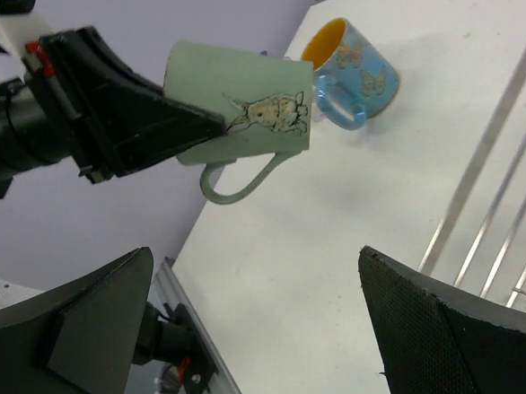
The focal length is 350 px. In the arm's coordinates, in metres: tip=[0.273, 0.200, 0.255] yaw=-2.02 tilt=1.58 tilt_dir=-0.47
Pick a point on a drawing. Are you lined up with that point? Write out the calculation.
Drawing: at (280, 112)
Going straight down, the gripper lands at: (496, 363)
Offset right in the picture: about -0.009 m
Offset up in the picture: about 0.138 m
Picture right, in the arm's axes = (cos(yaw), sin(yaw)) = (cos(-2.02), sin(-2.02)) = (-0.434, -0.901)
Picture up, in the arm's axes = (-sin(yaw), cos(yaw)) = (0.901, -0.434)
Move = offset right * picture right + offset up * picture up = -0.009 * (-0.434, -0.901) + 0.138 * (0.901, -0.434) = (0.128, -0.052) m
Target = tip + move = (0.273, 0.200) + (0.128, -0.052) = (0.401, 0.148) m
Distance to move = sqrt(0.128^2 + (-0.052)^2) = 0.138 m
Lined up (within 0.02 m)? 0.138 >= 0.02, so no
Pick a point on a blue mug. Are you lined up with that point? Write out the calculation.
Blue mug: at (354, 74)
Going straight down, the gripper lands at: (496, 363)
Offset right in the picture: about 0.003 m
Offset up in the picture: about 0.326 m
Picture right, in the arm's axes = (cos(yaw), sin(yaw)) = (cos(-2.02), sin(-2.02)) = (-0.434, -0.901)
Picture up, in the arm's axes = (-sin(yaw), cos(yaw)) = (0.901, -0.434)
Move = offset right * picture right + offset up * picture up = 0.003 * (-0.434, -0.901) + 0.326 * (0.901, -0.434) = (0.292, -0.144) m
Target = tip + move = (0.273, 0.200) + (0.292, -0.144) = (0.565, 0.056) m
Distance to move = sqrt(0.292^2 + (-0.144)^2) = 0.326 m
Lined up (within 0.02 m)? 0.326 >= 0.02, so no
